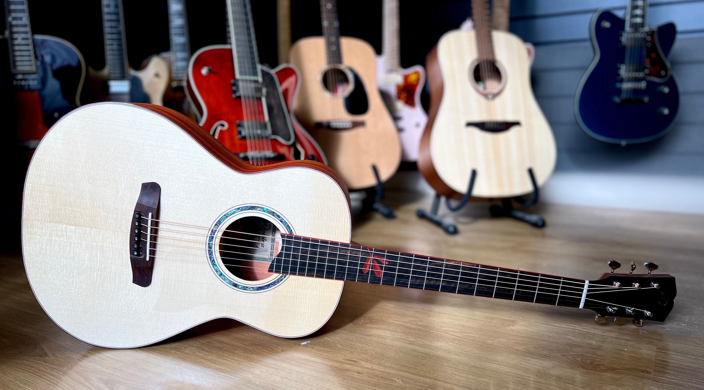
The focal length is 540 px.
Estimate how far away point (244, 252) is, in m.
0.820
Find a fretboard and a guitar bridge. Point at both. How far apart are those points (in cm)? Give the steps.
Fretboard: pixel (421, 271), depth: about 80.4 cm
Guitar bridge: pixel (144, 234), depth: about 77.2 cm
Difference across the image: about 40.8 cm
Depth difference = 80.4 - 77.2 = 3.2 cm
Total distance = sqrt(difference across the image^2 + depth difference^2) = sqrt(40.8^2 + 3.2^2) = 40.9 cm
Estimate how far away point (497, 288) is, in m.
0.813
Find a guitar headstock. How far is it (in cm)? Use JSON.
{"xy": [632, 295], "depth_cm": 83.4}
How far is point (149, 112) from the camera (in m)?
0.771
